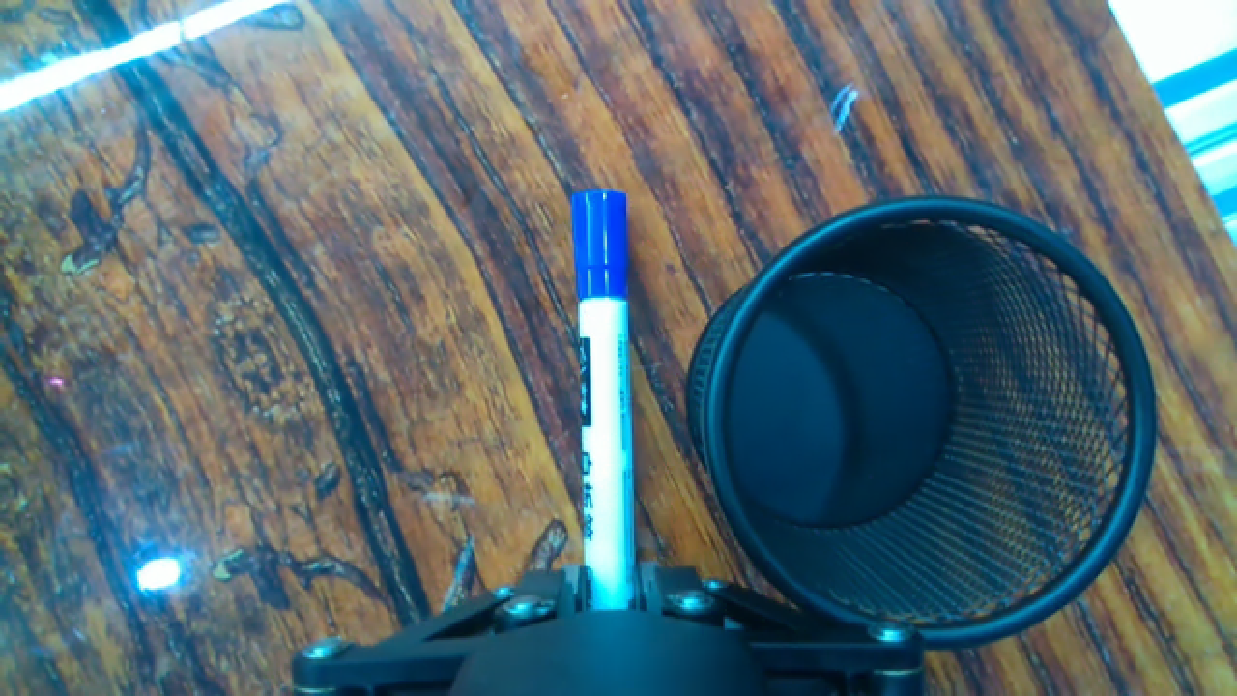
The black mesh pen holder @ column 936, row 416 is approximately 0.09 m in width.
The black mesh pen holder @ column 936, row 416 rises 0.10 m from the table.
